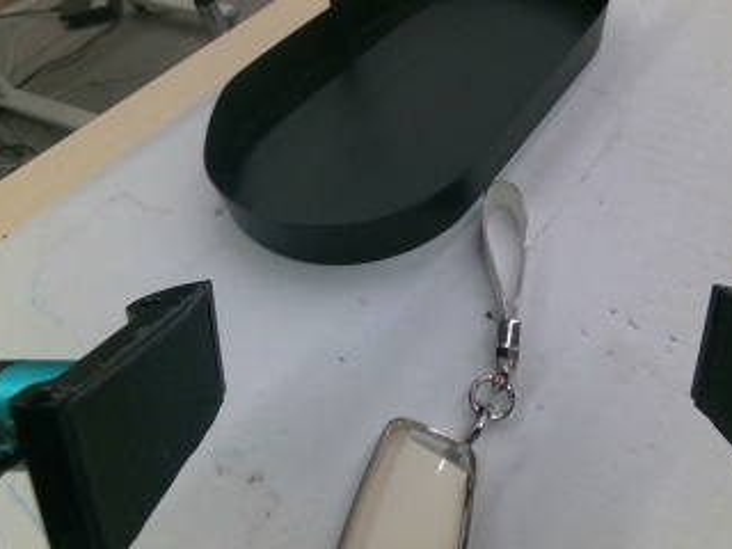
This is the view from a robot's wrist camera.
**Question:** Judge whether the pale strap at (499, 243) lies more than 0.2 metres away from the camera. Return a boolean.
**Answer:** True

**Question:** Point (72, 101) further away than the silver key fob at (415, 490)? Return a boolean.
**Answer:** True

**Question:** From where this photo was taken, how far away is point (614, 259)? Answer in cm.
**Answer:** 22.0 centimetres

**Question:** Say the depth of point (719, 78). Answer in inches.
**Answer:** 10.9 inches

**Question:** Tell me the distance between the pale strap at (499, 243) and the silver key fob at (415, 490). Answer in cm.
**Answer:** 11.9 centimetres

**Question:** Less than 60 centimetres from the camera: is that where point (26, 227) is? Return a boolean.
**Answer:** True

